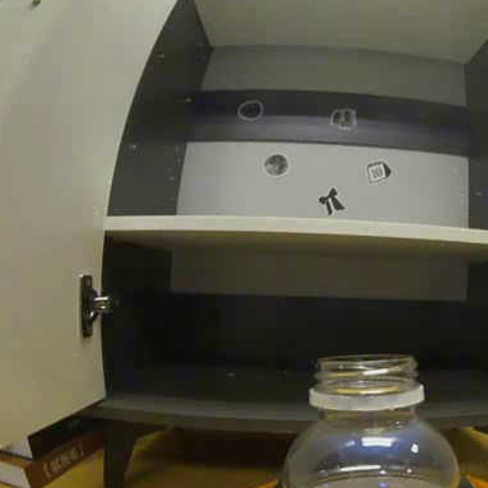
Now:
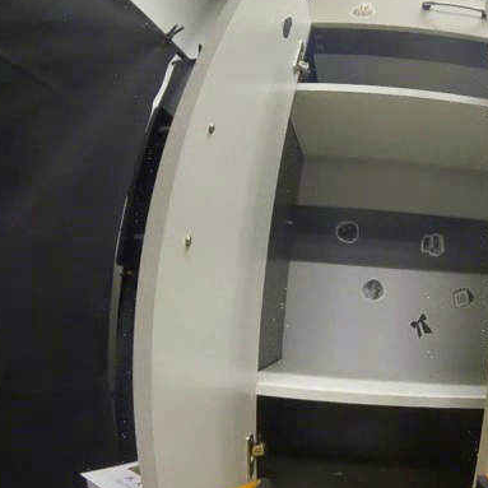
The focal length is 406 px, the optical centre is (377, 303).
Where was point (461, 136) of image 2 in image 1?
[370, 6]
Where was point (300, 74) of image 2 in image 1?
out of view
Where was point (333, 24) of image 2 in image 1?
out of view
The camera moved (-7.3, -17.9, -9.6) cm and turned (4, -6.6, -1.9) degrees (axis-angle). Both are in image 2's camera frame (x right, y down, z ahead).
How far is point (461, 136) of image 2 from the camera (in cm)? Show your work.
Match in image 1: (370, 6)
Lens distortion: too large to triangulate
Depth by eye ≈ 59.5 cm
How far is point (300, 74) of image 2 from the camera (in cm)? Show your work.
Match in image 1: out of view, so can't triangulate
Depth by eye ≈ 48.2 cm
